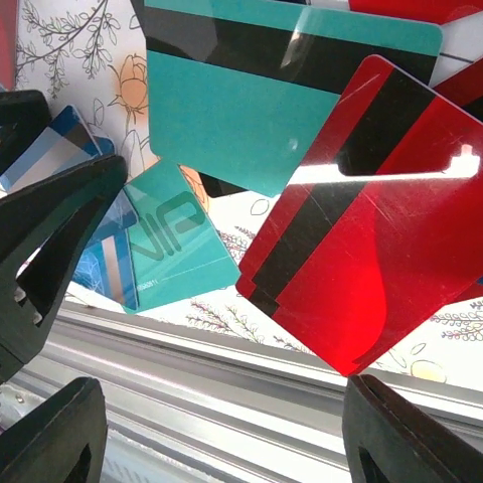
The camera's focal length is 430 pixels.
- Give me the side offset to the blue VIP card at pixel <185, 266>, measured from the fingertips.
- 19 millimetres to the left
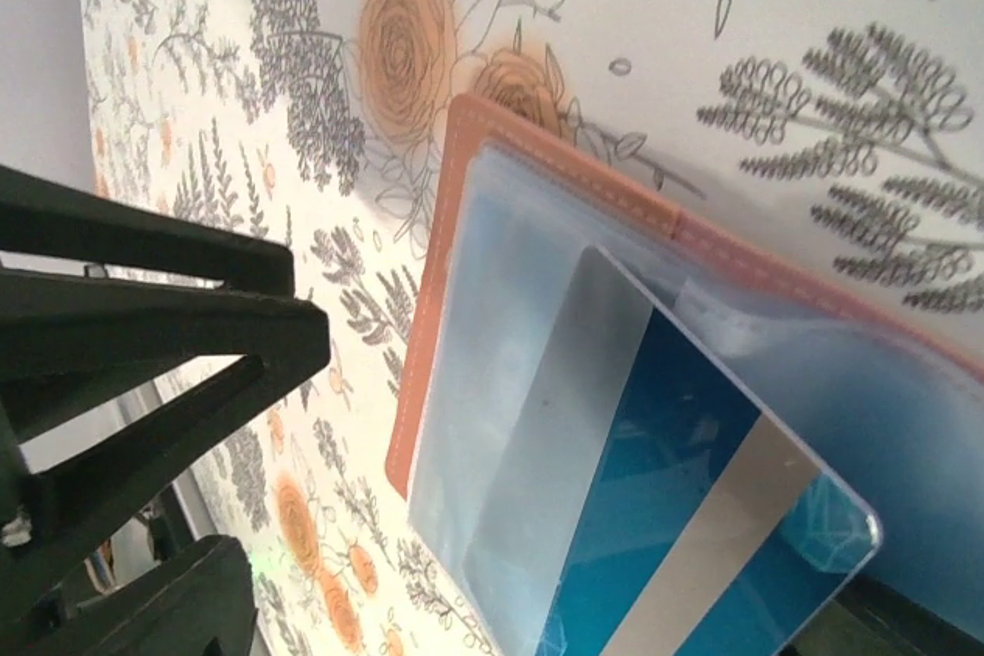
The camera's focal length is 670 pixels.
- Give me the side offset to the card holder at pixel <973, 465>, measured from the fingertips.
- 53 millimetres to the right
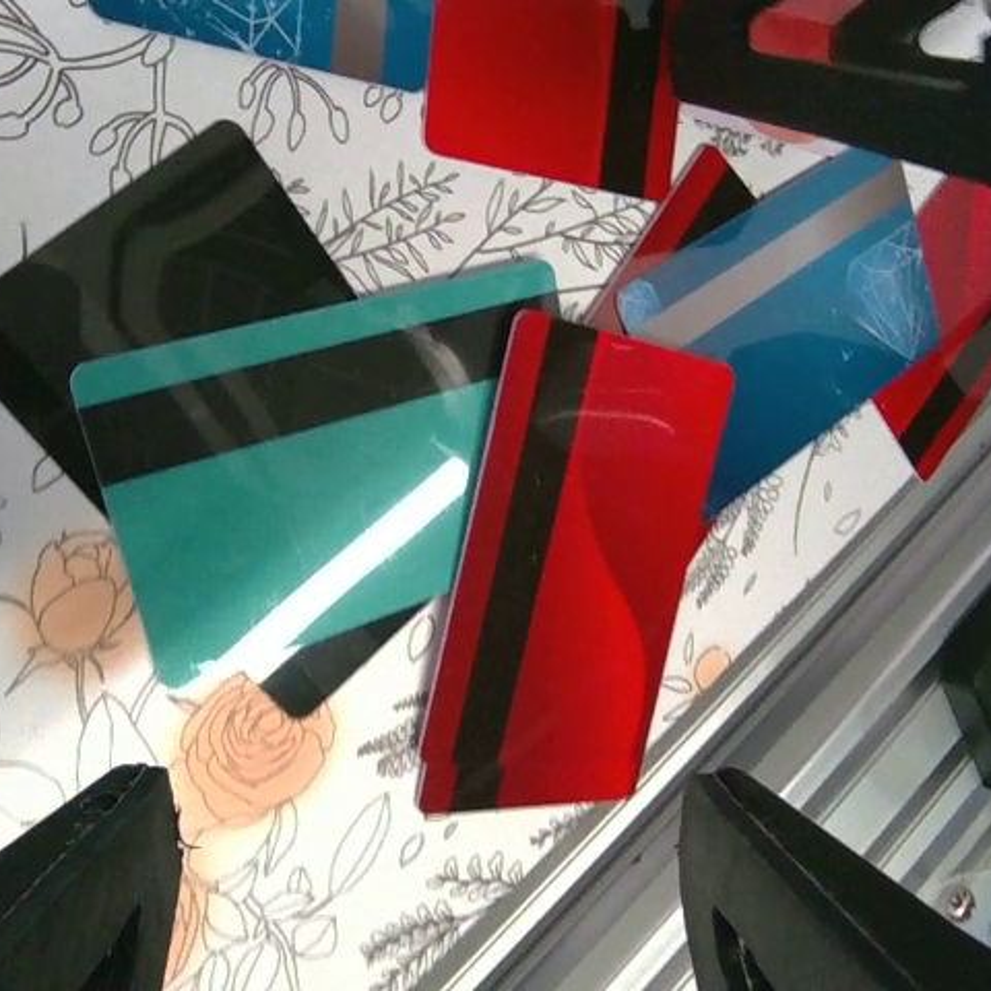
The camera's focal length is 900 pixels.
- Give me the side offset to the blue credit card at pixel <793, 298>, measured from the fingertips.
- 78 millimetres to the right
